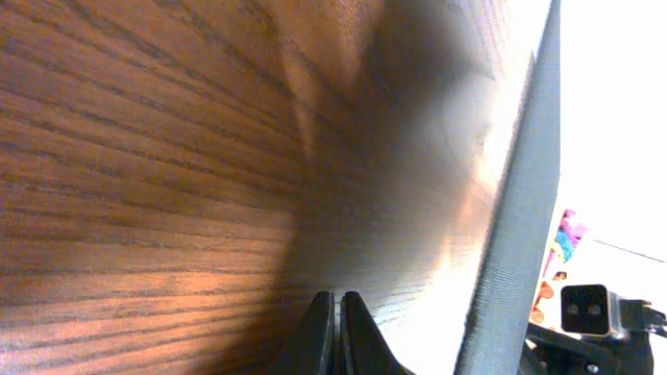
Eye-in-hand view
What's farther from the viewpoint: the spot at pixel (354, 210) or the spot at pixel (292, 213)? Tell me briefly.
The spot at pixel (354, 210) is further.
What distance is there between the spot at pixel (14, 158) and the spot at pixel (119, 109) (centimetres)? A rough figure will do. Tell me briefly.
roughly 2 centimetres
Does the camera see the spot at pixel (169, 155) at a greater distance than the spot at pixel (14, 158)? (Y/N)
Y
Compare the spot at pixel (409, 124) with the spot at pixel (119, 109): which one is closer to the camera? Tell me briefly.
the spot at pixel (119, 109)
